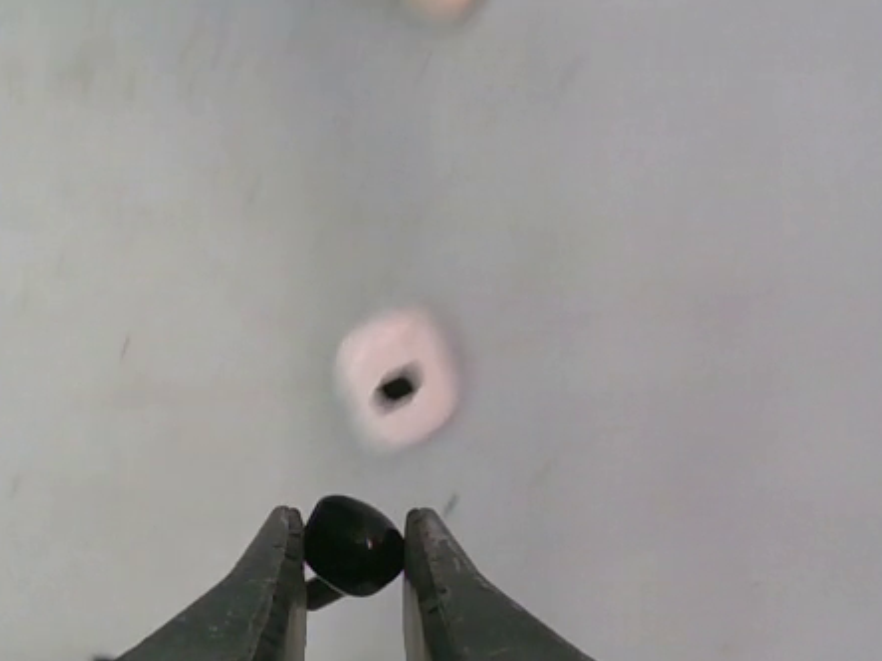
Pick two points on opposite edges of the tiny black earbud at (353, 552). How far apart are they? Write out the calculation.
Real span ≈ 1.6 cm
Edge pixels: (349, 498), (357, 596)
Span in pixels = √((357 − 349)² + (596 − 498)²) = 98 px
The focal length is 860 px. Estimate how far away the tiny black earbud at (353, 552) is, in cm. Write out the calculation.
Depth = focal length × real span / span in pixels = 860 × 1.6 / 98 = 14.0 cm
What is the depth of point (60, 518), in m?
0.31
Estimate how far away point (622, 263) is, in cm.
40.8
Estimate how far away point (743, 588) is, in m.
0.48
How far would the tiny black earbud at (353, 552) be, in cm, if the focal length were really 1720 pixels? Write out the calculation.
Depth = focal length × real span / span in pixels = 1720 × 1.6 / 98 = 28.1 cm
